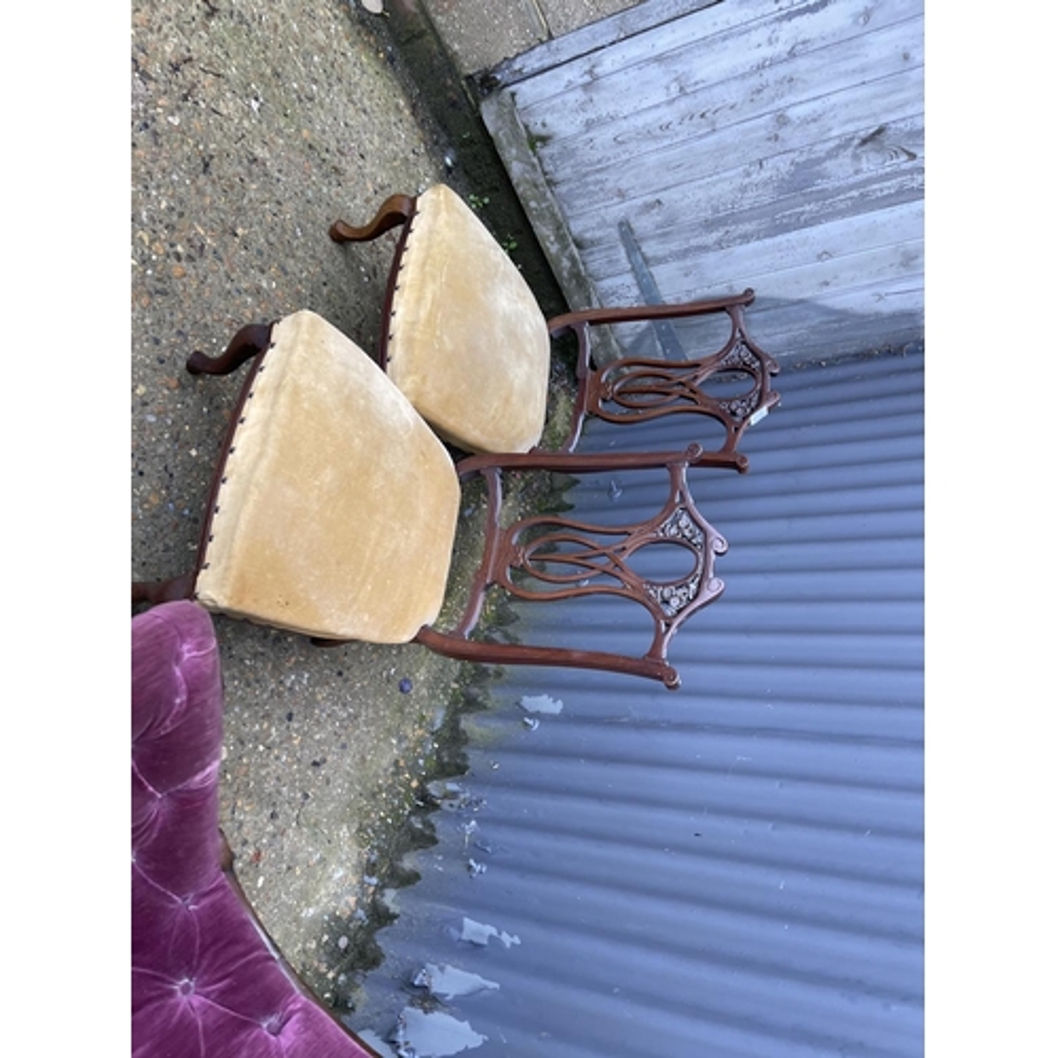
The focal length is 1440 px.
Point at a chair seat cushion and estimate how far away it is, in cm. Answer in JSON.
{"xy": [331, 498], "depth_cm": 187.6}
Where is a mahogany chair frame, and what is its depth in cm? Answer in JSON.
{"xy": [534, 544], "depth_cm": 212.9}
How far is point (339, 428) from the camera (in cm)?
189.9
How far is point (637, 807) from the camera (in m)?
2.273
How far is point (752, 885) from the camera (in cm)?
210.8
